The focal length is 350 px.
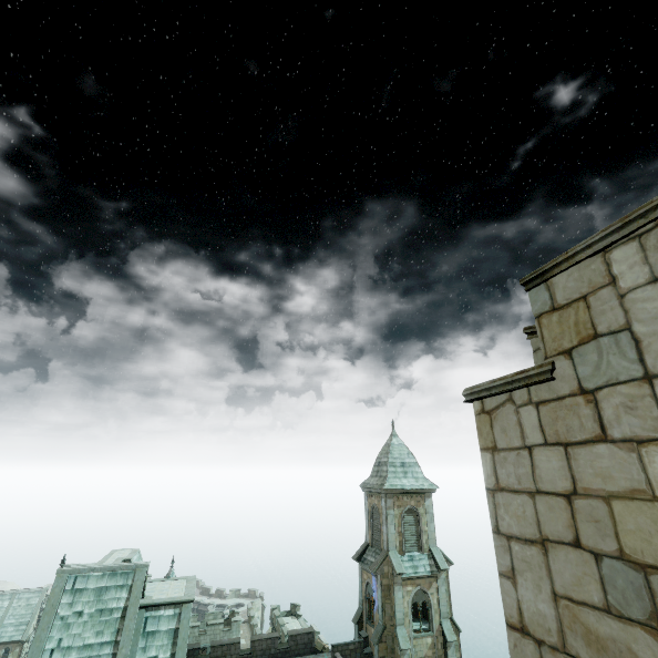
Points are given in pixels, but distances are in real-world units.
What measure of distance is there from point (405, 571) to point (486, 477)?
108 ft

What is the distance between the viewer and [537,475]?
291 centimetres

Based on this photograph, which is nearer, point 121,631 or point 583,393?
point 583,393

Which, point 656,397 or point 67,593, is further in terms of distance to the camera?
point 67,593

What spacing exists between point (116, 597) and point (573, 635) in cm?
3175

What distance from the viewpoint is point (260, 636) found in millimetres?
31131

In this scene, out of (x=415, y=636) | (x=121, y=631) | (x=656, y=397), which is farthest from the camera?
(x=415, y=636)

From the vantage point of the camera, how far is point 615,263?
8.20 ft

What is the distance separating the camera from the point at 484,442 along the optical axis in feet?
11.6

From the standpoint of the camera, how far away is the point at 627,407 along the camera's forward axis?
2.33 m

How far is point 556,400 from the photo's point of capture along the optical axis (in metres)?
2.84

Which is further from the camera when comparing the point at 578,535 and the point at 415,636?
the point at 415,636

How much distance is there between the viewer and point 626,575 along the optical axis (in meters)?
2.24

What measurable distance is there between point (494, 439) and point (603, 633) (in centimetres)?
145

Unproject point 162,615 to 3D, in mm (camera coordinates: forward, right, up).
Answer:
(25809, -11651, -20135)

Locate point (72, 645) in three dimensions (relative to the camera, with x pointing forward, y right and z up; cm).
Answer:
(2279, -1573, -1947)

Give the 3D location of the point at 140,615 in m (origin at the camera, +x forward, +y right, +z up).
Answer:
(25.43, -12.99, -19.81)

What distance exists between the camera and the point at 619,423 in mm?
2359

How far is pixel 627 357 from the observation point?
2360 millimetres

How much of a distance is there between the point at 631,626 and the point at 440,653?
36513mm

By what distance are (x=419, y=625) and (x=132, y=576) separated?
80.5ft

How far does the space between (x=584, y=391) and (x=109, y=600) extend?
32723 mm

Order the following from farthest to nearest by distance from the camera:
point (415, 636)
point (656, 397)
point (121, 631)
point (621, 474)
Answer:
point (415, 636), point (121, 631), point (621, 474), point (656, 397)
